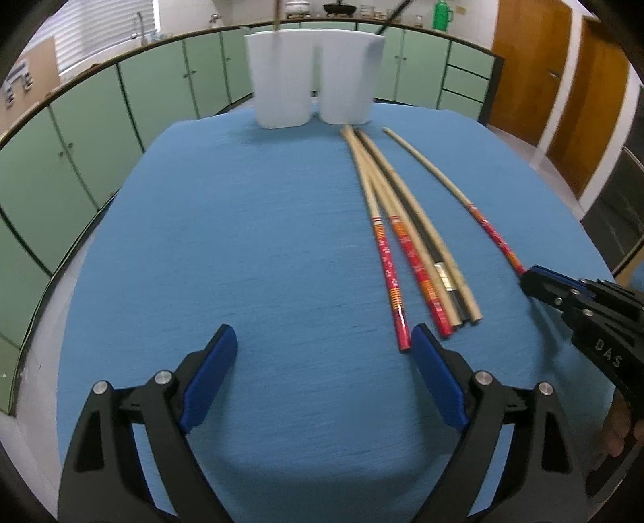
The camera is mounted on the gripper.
farther from viewpoint the surface at 301,288 vs the surface at 220,76 = the surface at 220,76
farther from viewpoint the surface at 493,247 vs the surface at 252,168 = the surface at 252,168
farther from viewpoint the surface at 405,327 vs the surface at 374,72 = the surface at 374,72
range to the surface at 158,123 = 1.04 m
